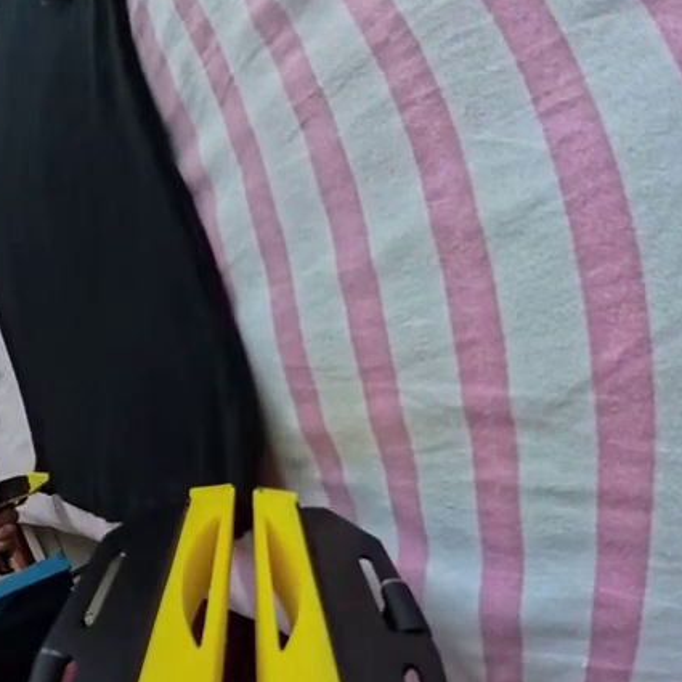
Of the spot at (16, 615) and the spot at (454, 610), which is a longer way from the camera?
The spot at (16, 615).

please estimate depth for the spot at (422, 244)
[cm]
Approximately 13.9 centimetres.

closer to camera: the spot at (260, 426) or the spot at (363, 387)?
The spot at (363, 387).

